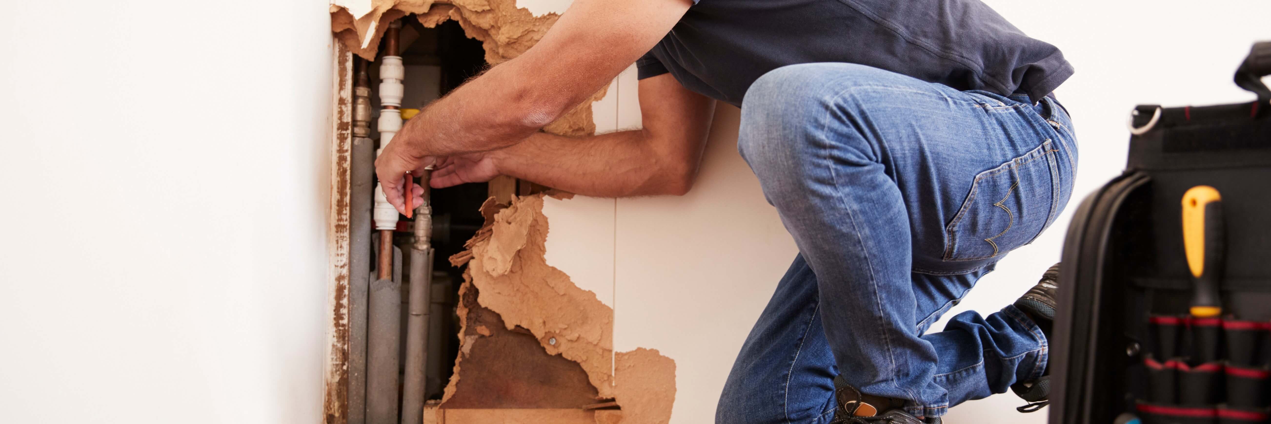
depth to the screwdriver with yellow handle: 43 inches.
